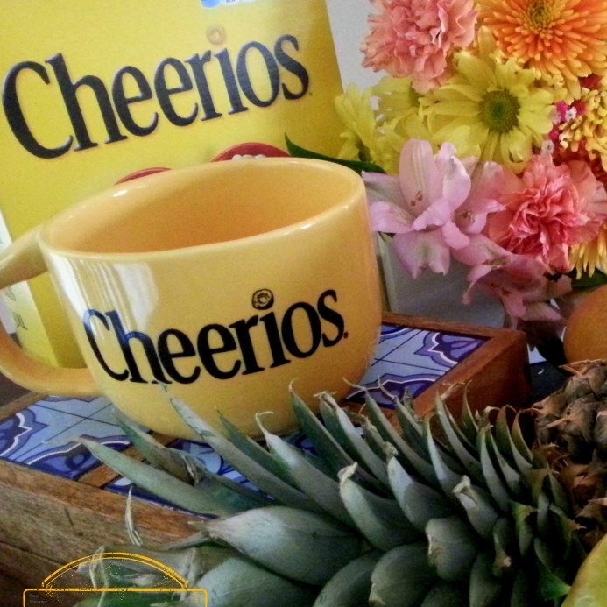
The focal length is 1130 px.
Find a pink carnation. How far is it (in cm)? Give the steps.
Location: (549, 212)
Edge pixels: (497, 243), (599, 181)
Size in the image = √((599 - 497)² + (243 - 181)²) = 119 px
Physical size ≈ 5.3 cm
Depth = focal length · physical size / size in the image = 1130 · 5.3 / 119 = 50.3 cm
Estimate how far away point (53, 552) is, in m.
0.44
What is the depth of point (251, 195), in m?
0.47
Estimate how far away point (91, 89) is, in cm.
48.0
